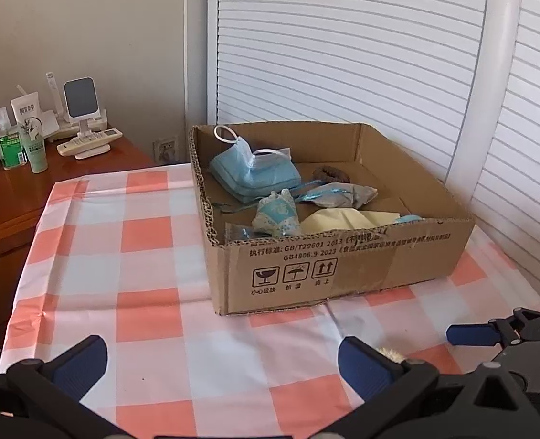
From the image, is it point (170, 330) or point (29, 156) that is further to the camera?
point (29, 156)

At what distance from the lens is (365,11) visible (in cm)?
55.3

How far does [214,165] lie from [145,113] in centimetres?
65.4

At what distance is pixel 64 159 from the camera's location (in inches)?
24.38

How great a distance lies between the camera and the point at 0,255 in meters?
0.452

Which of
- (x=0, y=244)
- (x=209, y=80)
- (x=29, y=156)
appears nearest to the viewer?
(x=0, y=244)

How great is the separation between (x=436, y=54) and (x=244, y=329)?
0.510 m

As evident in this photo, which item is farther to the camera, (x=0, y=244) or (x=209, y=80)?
(x=209, y=80)

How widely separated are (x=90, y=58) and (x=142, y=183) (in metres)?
0.574

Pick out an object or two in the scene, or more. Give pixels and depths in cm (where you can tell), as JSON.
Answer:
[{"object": "yellow cloth", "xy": [346, 221]}, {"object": "dark hair tie", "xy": [332, 172]}, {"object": "wooden nightstand", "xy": [3, 216], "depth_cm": 45.6}, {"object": "small patterned cloth", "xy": [277, 216], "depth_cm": 32.7}]

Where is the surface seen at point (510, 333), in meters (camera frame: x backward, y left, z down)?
(-0.207, -0.179, 0.075)

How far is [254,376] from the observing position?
24.2 centimetres

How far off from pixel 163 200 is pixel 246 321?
0.204 m

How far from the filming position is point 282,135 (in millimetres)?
473

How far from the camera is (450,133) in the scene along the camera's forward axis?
52.3 cm

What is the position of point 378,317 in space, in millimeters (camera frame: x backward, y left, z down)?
(-299, -99, 84)

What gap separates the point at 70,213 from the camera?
14.93 inches

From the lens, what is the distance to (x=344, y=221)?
35.2 centimetres
